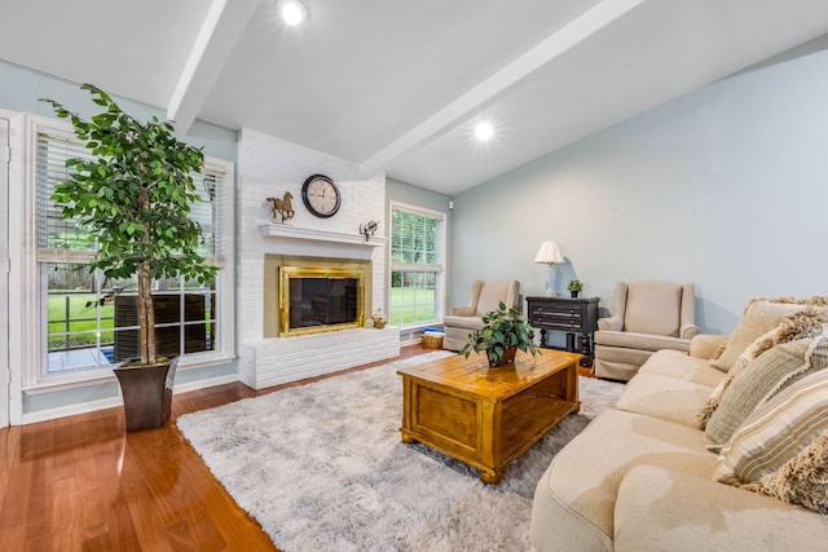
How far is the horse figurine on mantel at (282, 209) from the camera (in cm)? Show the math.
Edges: (274, 197), (283, 223)
Real span ~ 27.5 cm
Span in the image = sqrt((283 - 274)**2 + (223 - 197)**2) = 28 px
Focal length ~ 340 px
Depth = focal length * real span / span in the image = 340 * 27.5 / 28 = 333.9 cm
